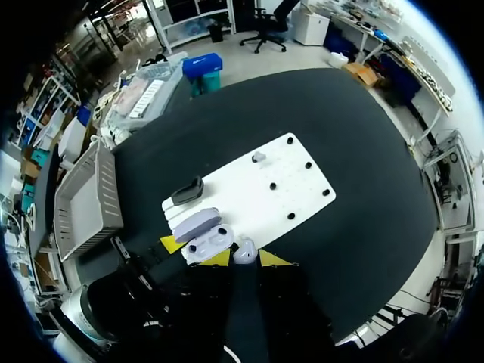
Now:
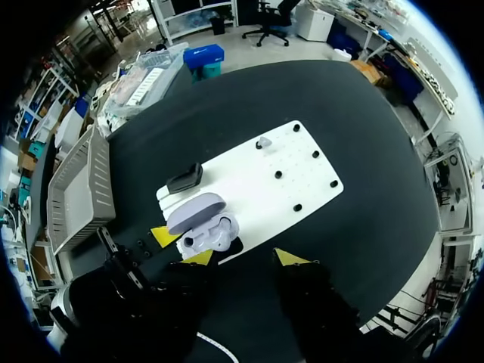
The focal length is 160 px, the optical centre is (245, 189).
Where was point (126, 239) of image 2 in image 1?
[135, 246]
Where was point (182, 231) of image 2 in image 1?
[187, 239]
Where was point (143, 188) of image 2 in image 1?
[149, 199]
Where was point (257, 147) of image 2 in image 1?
[253, 160]
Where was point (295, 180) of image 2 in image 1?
[289, 190]
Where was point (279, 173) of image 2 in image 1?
[273, 185]
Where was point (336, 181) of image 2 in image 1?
[328, 190]
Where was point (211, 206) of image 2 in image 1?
[210, 220]
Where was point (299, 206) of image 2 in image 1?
[293, 214]
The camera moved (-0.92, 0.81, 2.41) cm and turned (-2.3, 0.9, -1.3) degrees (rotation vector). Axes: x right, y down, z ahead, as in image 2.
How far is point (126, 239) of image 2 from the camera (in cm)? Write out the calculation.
In image 1: (135, 246)
Lens distortion: too large to triangulate
Depth ~ 24.6 cm
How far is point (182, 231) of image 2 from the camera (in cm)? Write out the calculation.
In image 1: (187, 239)
Lens distortion: too large to triangulate
Depth ~ 11.1 cm
